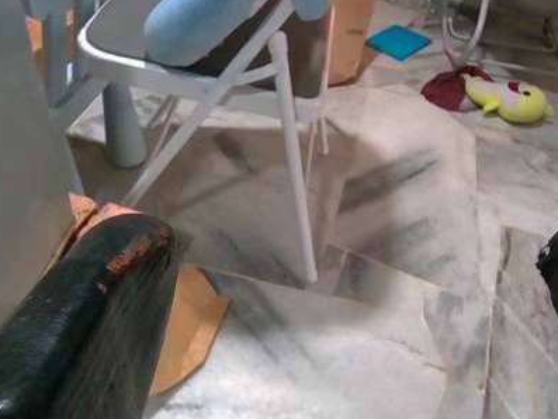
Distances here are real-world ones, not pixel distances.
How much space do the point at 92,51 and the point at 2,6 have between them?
0.794 feet

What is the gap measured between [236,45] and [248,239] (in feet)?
1.42

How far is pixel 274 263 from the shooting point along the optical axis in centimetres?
109.0

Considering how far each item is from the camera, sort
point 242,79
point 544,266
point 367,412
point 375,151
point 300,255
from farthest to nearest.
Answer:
1. point 375,151
2. point 300,255
3. point 367,412
4. point 242,79
5. point 544,266

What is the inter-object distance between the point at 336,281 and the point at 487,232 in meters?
0.39

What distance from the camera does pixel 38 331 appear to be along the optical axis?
0.216 ft

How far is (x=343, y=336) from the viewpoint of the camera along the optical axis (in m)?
0.99

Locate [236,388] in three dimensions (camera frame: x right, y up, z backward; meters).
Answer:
(-0.066, -0.284, -0.906)

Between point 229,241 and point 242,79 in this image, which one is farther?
point 229,241

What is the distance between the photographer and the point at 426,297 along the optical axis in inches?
42.11

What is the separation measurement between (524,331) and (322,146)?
60.0cm

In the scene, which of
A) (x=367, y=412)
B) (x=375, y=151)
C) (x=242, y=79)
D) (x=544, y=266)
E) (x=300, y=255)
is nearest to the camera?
(x=544, y=266)

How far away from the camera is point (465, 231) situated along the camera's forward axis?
1.21m

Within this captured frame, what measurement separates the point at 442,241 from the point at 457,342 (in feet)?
0.81

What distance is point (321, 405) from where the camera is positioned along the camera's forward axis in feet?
2.95

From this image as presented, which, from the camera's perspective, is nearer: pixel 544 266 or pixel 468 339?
pixel 544 266

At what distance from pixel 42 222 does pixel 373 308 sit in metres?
0.59

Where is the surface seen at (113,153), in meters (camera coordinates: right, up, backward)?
(-0.345, 0.116, -1.212)

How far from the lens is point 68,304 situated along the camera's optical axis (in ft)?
0.23

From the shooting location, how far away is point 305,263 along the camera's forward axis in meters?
1.03

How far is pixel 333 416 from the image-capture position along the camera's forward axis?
0.89 metres

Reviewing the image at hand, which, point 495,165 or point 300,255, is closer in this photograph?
point 300,255

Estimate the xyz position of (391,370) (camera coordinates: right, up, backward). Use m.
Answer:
(0.192, -0.273, -0.953)
